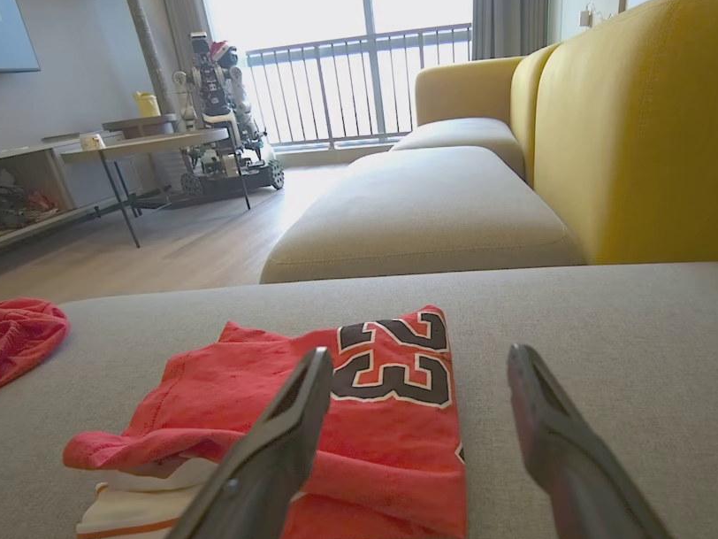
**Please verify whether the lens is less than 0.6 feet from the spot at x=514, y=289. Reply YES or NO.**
NO

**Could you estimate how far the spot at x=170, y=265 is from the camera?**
Somewhere near 6.5 feet.

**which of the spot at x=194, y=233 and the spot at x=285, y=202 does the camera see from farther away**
It would be the spot at x=285, y=202.

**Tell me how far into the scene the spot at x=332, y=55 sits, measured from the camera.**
It's about 12.5 feet away.

